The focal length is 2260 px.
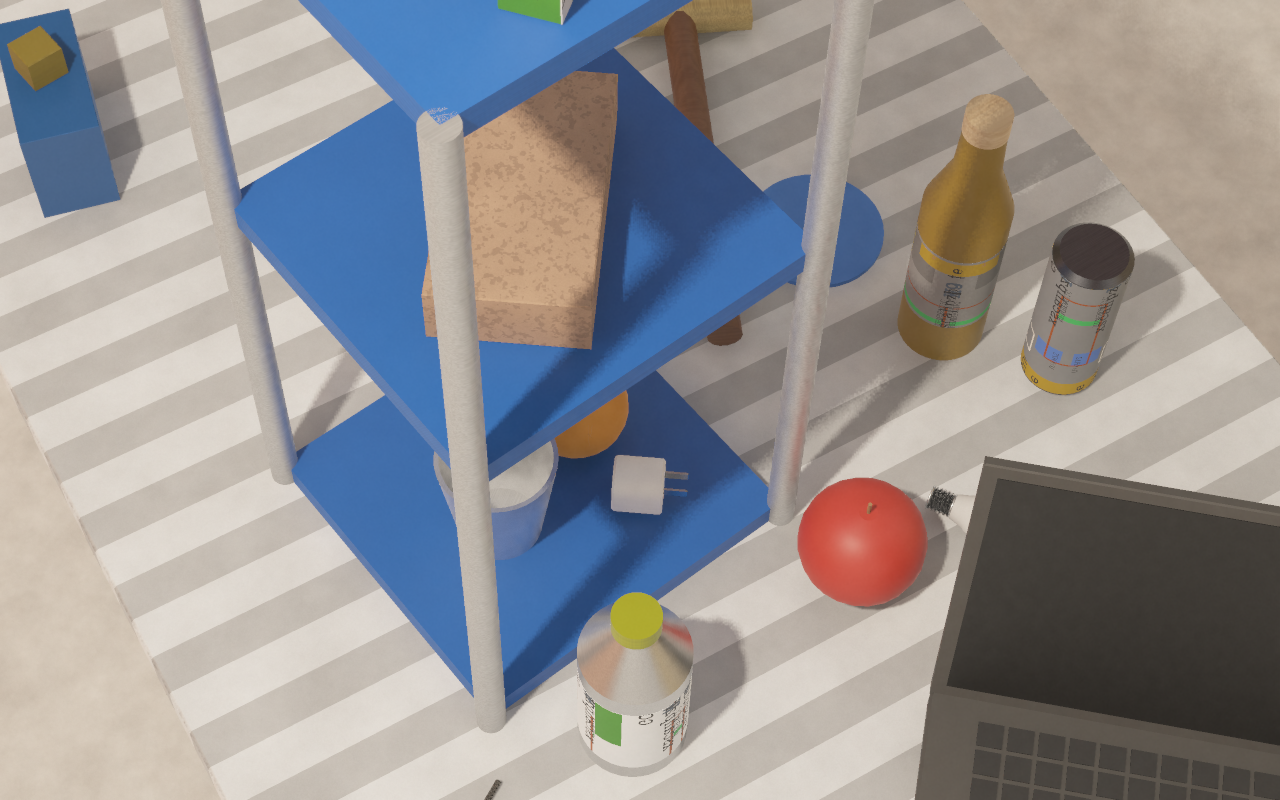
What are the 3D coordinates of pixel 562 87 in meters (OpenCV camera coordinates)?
(-0.043, -0.172, 1.247)

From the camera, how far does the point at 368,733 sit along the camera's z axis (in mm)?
1407

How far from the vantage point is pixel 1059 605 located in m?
1.34

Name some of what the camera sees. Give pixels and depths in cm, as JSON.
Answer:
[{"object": "plug", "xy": [642, 484], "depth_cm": 144.5}, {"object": "can", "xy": [1076, 307], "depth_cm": 145.9}]

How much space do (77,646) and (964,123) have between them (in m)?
1.41

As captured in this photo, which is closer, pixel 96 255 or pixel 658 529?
pixel 658 529

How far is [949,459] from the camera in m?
1.52

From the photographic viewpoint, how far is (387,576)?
1.45 meters

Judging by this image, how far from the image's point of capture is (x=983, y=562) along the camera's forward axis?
1.33 meters

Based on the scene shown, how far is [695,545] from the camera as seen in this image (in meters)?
1.46

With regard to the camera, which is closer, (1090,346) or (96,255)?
(1090,346)

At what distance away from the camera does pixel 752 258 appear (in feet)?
4.06

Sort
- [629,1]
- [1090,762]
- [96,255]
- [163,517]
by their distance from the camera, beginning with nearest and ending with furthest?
[629,1]
[1090,762]
[163,517]
[96,255]

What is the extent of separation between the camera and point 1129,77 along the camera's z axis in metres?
2.92

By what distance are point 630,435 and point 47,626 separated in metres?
1.18

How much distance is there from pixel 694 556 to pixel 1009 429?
243 mm

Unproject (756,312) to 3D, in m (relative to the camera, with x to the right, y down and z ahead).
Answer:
(0.082, -0.061, 1.582)

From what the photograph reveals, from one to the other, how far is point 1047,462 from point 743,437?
0.673ft
